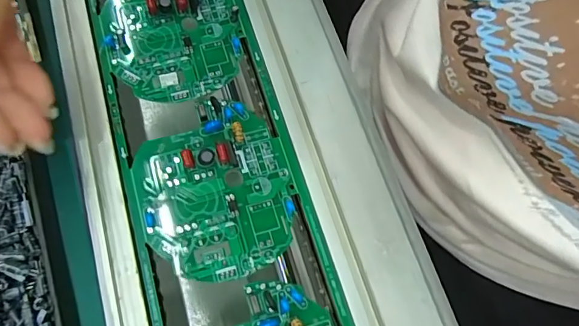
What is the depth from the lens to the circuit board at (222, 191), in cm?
24.5
